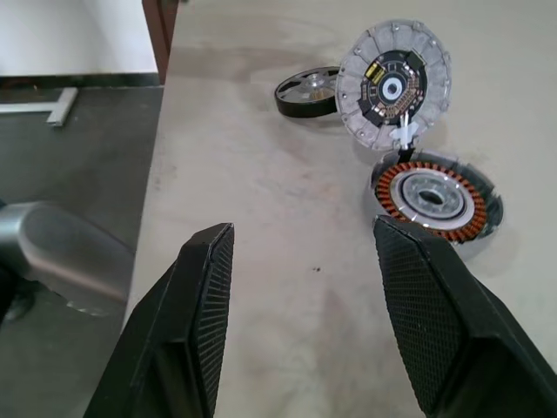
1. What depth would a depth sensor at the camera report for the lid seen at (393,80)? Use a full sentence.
The distance from the camera to the lid seen at (393,80) is 25.8 centimetres.
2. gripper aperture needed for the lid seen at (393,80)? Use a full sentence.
The physical width of the lid seen at (393,80) comes out to 8.5 centimetres.
